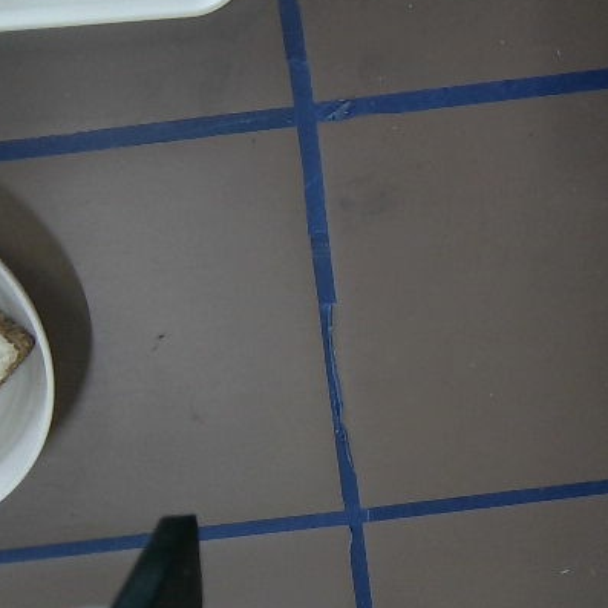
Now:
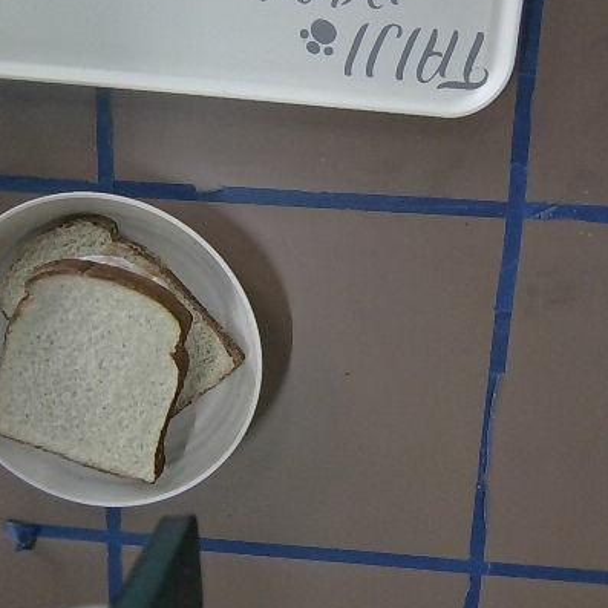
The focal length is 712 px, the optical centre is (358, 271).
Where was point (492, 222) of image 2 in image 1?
[282, 133]
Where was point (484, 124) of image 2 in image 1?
[245, 18]
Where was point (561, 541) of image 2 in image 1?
[438, 471]
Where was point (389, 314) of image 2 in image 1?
[191, 261]
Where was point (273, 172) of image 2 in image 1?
[14, 119]
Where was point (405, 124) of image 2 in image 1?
[153, 35]
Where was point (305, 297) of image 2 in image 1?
[91, 259]
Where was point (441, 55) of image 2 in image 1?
out of view
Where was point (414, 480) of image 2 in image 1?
[264, 438]
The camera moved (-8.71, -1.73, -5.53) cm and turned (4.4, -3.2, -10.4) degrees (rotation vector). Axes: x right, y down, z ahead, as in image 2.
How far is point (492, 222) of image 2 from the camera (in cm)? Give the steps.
Match in image 1: (282, 133)
Lens distortion: small
Corrected for the turn = (282, 133) rotated by (-4.4, 3.2, 10.4) degrees = (343, 181)
Shift in x = 343 - 492 = -149 px
Pixels from centre = 343 - 358 = -15 px
Depth = (focal length × move right - pixels from centre × move ahead) / shift = (712 × (-8.71) - (-15) × (-5.53)) / (-149) = (-6201.52 - 82.95) / (-149) = -6284.47 / (-149) = 42.2 cm
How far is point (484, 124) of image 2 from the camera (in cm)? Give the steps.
Match in image 1: (245, 18)
Lens distortion: small
Corrected for the turn = (245, 18) rotated by (-4.4, 3.2, 10.4) degrees = (329, 67)
Shift in x = 329 - 484 = -155 px
Pixels from centre = 329 - 358 = -29 px
Depth = (focal length × move right - pixels from centre × move ahead) / shift = (712 × (-8.71) - (-29) × (-5.53)) / (-155) = (-6201.52 - 160.37) / (-155) = -6361.89 / (-155) = 41.0 cm
